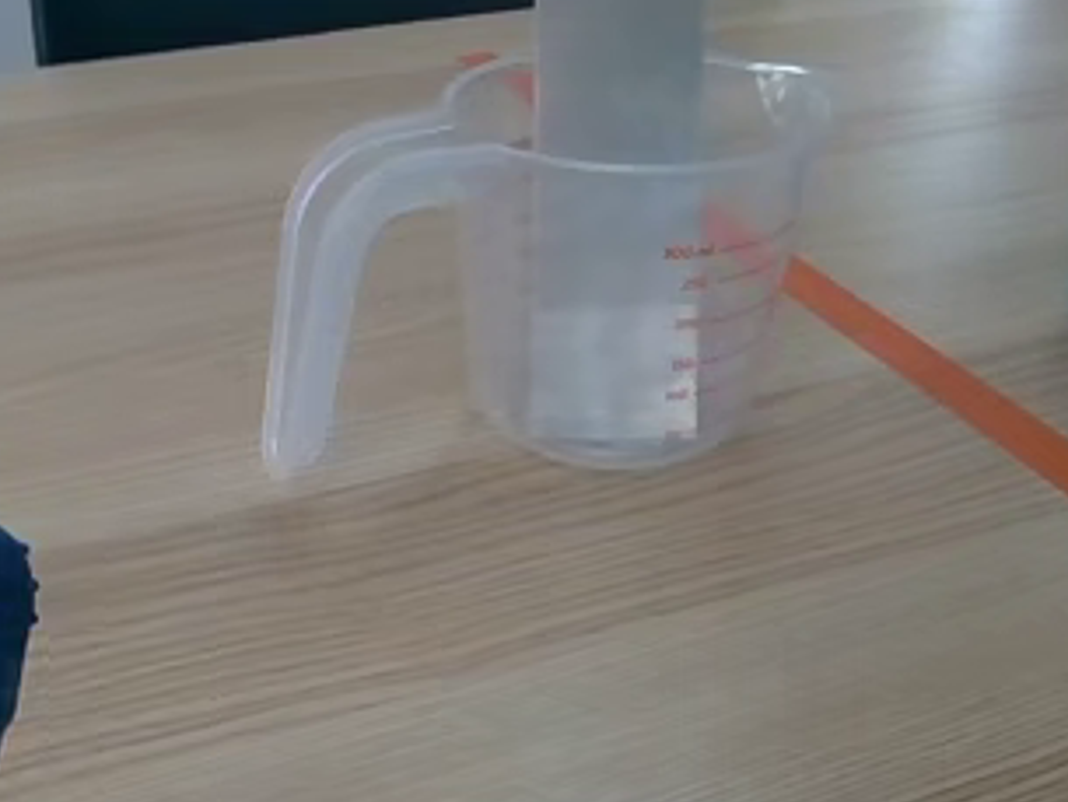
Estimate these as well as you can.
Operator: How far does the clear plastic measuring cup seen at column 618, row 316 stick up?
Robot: Around 8.8 centimetres.
